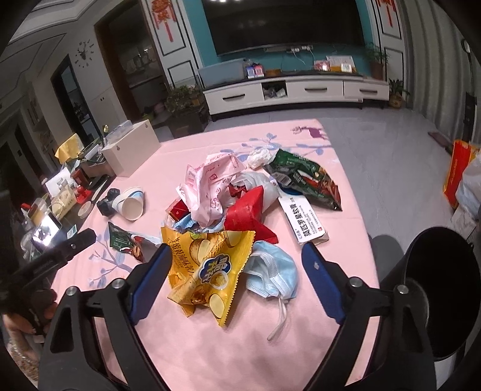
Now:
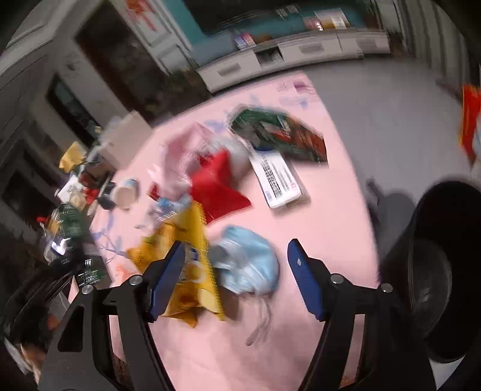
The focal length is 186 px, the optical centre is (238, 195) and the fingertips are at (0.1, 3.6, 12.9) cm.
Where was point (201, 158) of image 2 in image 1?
[232, 188]
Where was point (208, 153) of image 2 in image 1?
[243, 187]
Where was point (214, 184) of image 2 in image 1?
[250, 217]
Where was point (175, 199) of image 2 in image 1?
[207, 224]
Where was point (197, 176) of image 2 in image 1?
[230, 206]
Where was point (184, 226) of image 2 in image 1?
[233, 244]
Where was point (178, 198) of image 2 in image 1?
[209, 224]
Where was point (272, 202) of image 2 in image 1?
[301, 239]
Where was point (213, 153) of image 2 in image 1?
[246, 187]
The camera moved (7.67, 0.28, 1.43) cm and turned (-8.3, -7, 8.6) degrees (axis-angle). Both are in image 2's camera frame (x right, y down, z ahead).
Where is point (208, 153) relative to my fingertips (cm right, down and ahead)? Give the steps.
In image 1: (243, 187)
Lens distortion: small
Corrected for the turn = (243, 187) rotated by (8.3, 7, -8.6) degrees = (263, 157)
Parallax in x = 263 − 208 = 55 px
Pixels from centre = 263 − 238 = 25 px
Depth = (focal length × move right − pixels from centre × move ahead) ÷ parallax = (186 × 7.67 − 25 × 1.43) ÷ 55 = (1426.62 − 35.75) ÷ 55 = 1390.87 ÷ 55 = 25.3 cm
Right of the camera = (x − centre x) × depth ÷ focal length = (208 − 238) × 25.3 ÷ 186 = -4.1 cm
Down from the camera = (y − centre y) × depth ÷ focal length = (153 − 195) × 25.3 ÷ 186 = -5.7 cm
From the fingertips = (right, down, depth) − fingertips = (-4.1, -5.7, 25.3) − (0.1, 3.6, 12.9) = (-4.2, -9.3, 12.4) cm
Between the fingers? no
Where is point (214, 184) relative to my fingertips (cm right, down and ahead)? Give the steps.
In image 1: (250, 217)
Lens distortion: small
Corrected for the turn = (250, 217) rotated by (8.3, 7, -8.6) degrees = (274, 186)
Parallax in x = 274 − 214 = 60 px
Pixels from centre = 274 − 238 = 36 px
Depth = (focal length × move right − pixels from centre × move ahead) ÷ parallax = (186 × 7.67 − 36 × 1.43) ÷ 60 = (1426.62 − 51.48) ÷ 60 = 1375.14 ÷ 60 = 22.9 cm
Right of the camera = (x − centre x) × depth ÷ focal length = (214 − 238) × 22.9 ÷ 186 = -3.0 cm
Down from the camera = (y − centre y) × depth ÷ focal length = (184 − 195) × 22.9 ÷ 186 = -1.4 cm
From the fingertips = (right, down, depth) − fingertips = (-3.0, -1.4, 22.9) − (0.1, 3.6, 12.9) = (-3.1, -5.0, 10.0) cm
Between the fingers? no
